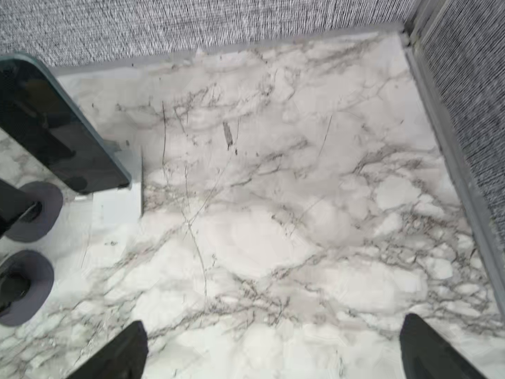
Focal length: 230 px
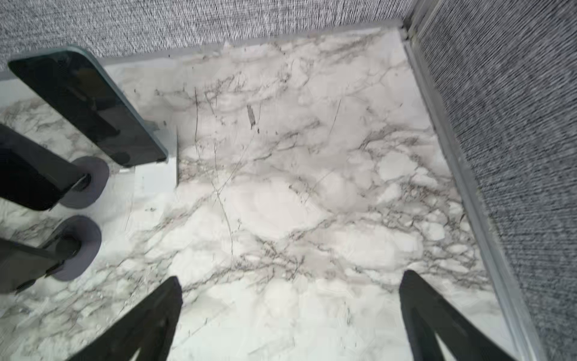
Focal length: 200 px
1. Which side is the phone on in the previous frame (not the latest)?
left
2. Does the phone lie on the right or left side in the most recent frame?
left
